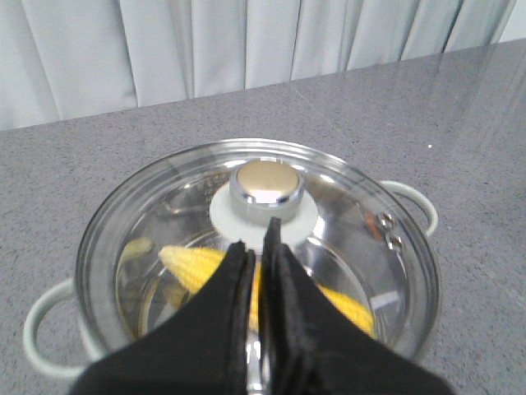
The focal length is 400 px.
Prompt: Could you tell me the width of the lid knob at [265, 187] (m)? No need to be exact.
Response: 0.04 m

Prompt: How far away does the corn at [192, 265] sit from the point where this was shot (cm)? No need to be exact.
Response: 33 cm

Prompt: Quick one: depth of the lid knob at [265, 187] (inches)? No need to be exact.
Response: 9 in

